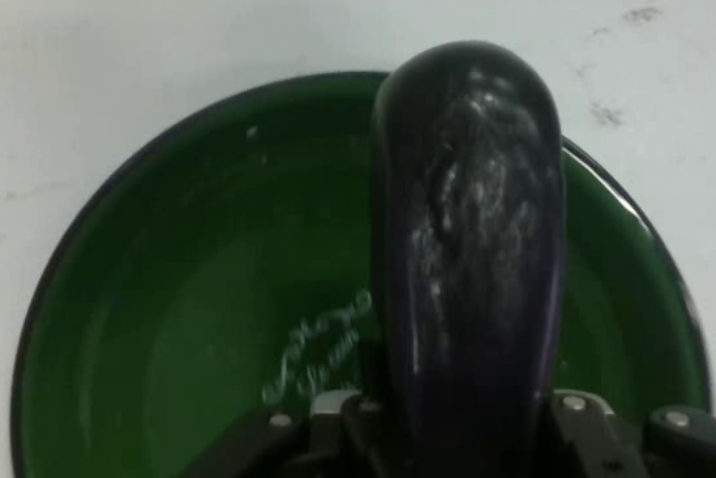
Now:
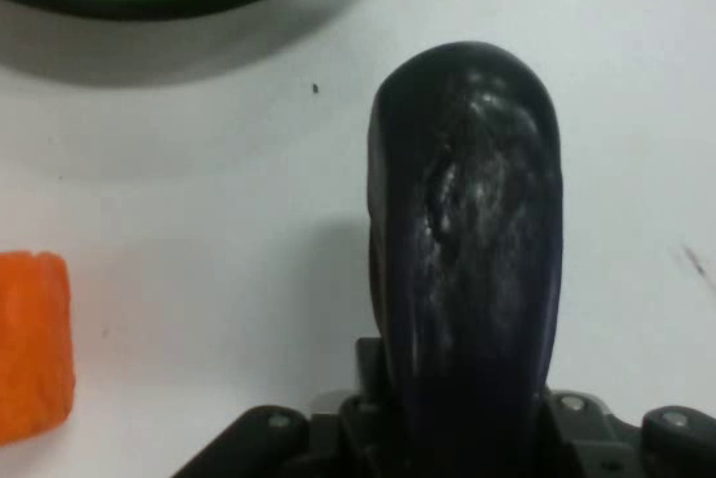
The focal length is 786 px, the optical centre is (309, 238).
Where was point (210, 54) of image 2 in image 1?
out of view
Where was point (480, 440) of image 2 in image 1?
moved
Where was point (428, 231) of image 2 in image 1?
moved
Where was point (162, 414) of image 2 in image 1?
out of view
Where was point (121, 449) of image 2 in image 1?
out of view
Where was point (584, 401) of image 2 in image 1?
on the gripper
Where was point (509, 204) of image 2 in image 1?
moved
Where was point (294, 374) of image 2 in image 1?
out of view
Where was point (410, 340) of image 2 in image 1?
moved
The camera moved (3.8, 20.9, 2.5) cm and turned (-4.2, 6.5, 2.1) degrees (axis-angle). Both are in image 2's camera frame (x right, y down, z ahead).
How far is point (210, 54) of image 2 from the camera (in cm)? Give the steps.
Same point in image 1: out of view, so can't triangulate
Depth ≈ 23.9 cm
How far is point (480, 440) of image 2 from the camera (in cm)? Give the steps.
Same point in image 1: it moved, so can't triangulate
Depth ≈ 13.5 cm
